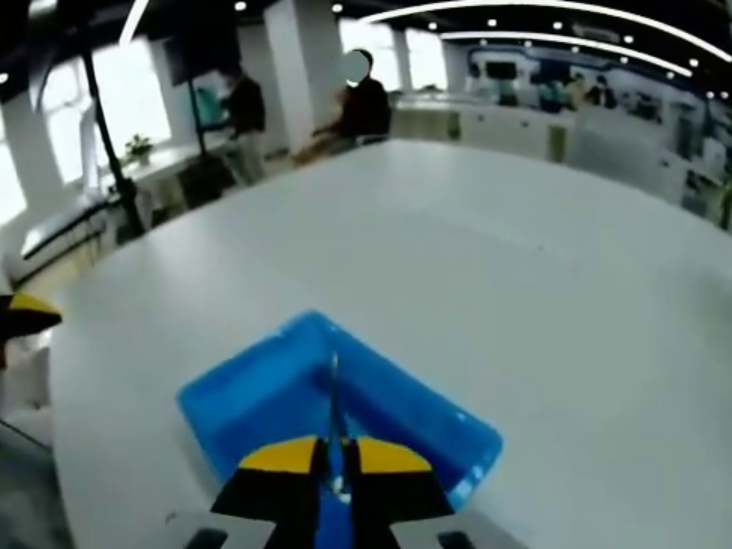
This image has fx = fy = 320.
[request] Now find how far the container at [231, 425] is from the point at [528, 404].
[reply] Approximately 22.8 cm
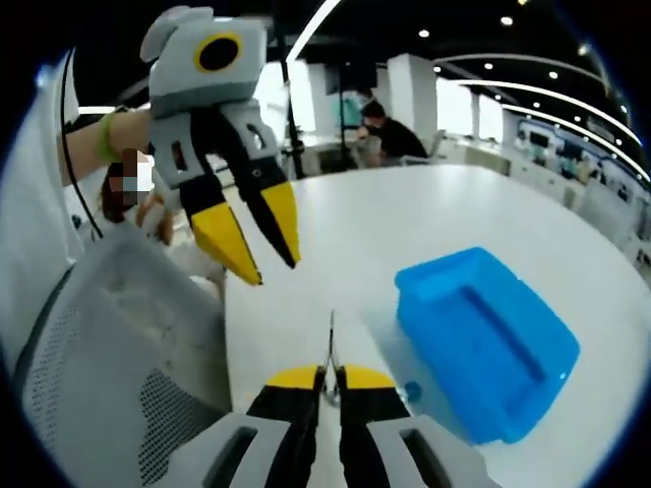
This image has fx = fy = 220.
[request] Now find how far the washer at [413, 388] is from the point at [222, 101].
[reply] Approximately 25.6 cm
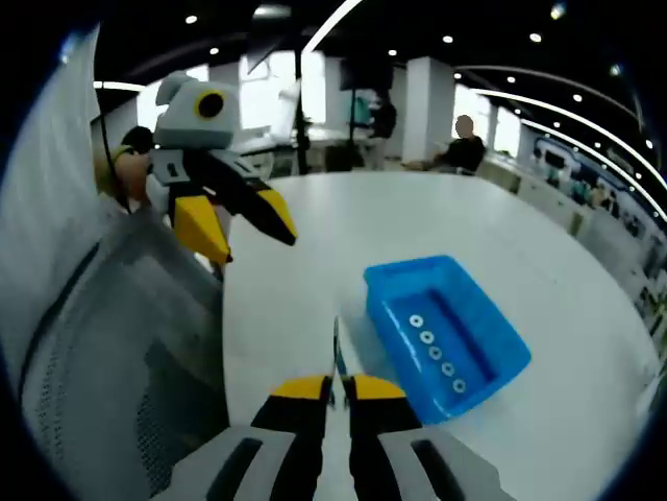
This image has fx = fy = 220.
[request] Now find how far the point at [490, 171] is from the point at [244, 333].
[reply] Approximately 341.8 cm
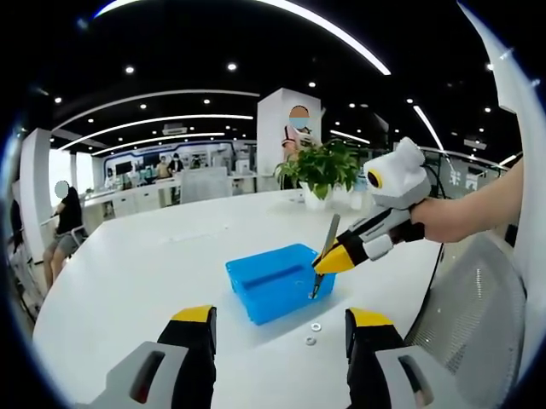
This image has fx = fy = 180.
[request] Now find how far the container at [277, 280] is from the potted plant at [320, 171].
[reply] Approximately 52.9 cm
